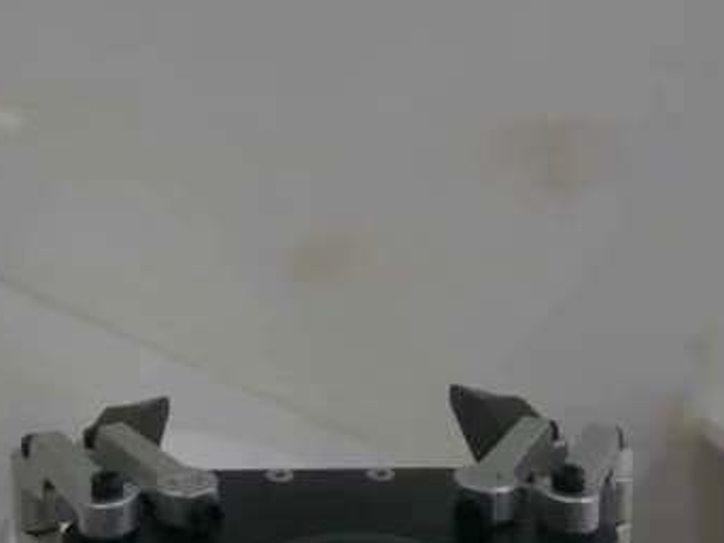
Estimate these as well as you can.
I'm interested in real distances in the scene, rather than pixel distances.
Point <113, 541> lies at a distance from point <720, 124> of about 0.667 m.
Between point <136, 516> and point <548, 253>, the one that lies farther from the camera is point <548, 253>.
From the viewpoint of this photo, point <164, 249> is 0.623 m away.
In this image, the depth of point <332, 251> is roughly 0.641 m.
Of point <113, 541> and point <247, 323>, nearest the camera position is point <113, 541>.
The picture puts point <720, 124> at a depth of 0.662 m.
